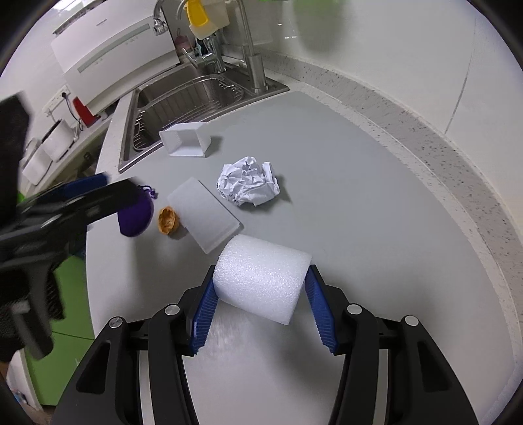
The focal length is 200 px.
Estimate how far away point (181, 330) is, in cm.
6.7
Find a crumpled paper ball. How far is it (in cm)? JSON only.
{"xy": [249, 185], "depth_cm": 19.8}
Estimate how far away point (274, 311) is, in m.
0.096
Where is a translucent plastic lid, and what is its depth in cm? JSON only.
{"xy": [204, 212], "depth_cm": 23.4}
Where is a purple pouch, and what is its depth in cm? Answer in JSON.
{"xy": [137, 214], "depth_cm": 24.7}
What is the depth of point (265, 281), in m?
0.097
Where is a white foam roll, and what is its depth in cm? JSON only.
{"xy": [261, 278], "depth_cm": 9.8}
